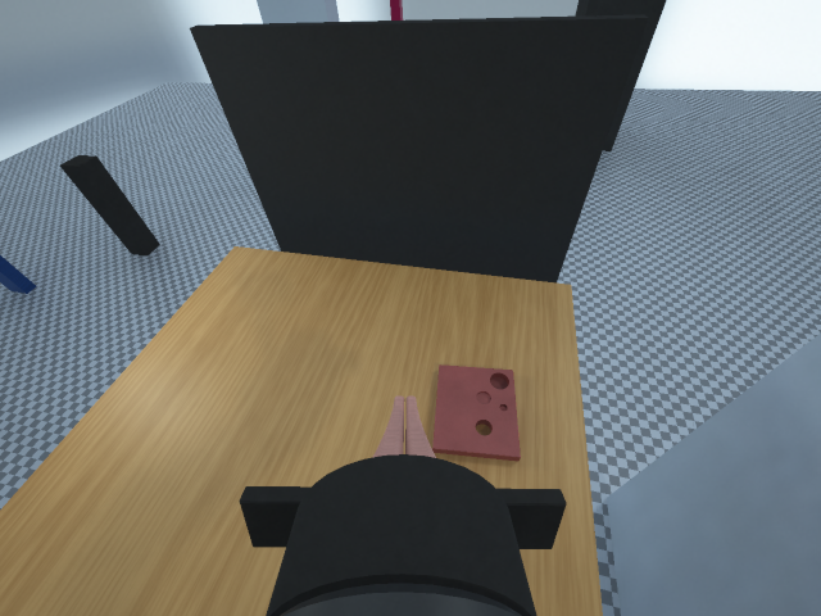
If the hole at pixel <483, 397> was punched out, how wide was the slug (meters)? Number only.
0.017
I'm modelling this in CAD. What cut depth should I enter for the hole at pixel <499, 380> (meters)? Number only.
0.010
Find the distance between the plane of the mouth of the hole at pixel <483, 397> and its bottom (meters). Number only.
0.004
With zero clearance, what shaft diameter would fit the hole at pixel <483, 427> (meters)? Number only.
0.018
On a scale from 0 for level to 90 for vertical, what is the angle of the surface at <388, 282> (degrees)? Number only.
0
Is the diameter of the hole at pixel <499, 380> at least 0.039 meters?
No
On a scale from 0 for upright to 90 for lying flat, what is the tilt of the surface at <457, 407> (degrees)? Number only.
90
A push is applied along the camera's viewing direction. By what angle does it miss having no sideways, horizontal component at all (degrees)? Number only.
42
